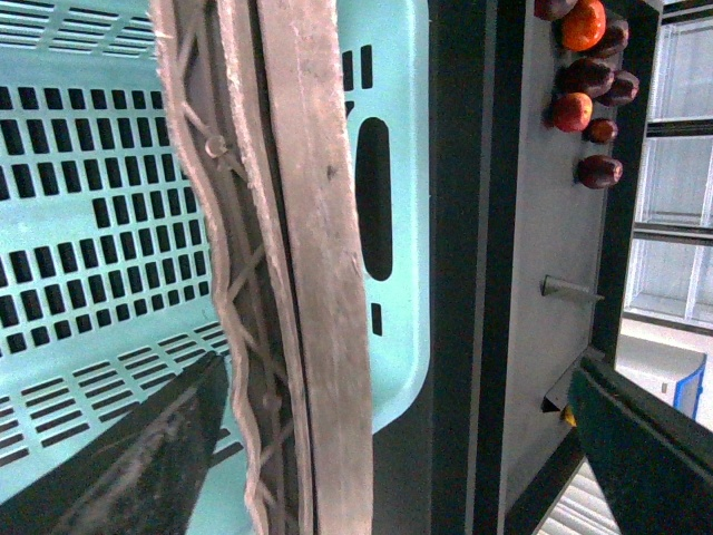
**is the surface at (x=306, y=83) further away than 40 mm from cam
A) No
B) Yes**
B

**Could you estimate how much farther the surface at (x=119, y=193) is from the camera than the surface at (x=596, y=415)?
A) 234 mm
B) 423 mm**
A

**Looking at this photo, what's the depth of the surface at (x=35, y=381)?
A) 150 mm
B) 36 mm
C) 73 mm
D) 305 mm**
D

**Estimate depth: the surface at (x=394, y=399).
A) 162 mm
B) 308 mm
C) 85 mm**
B

**What's the distance from my viewpoint to the surface at (x=106, y=120)?
A) 314 mm
B) 1098 mm
C) 2055 mm
D) 587 mm**
A

**Next, the distance between the surface at (x=159, y=231) and the surface at (x=119, y=193).
A) 20 mm
B) 41 mm**
B

**Looking at this photo, what's the depth of the surface at (x=159, y=231)?
A) 352 mm
B) 216 mm**
A

**Taking depth into account, what's the distance between the surface at (x=106, y=120) and the surface at (x=596, y=415)?
A) 347 mm
B) 757 mm**
A

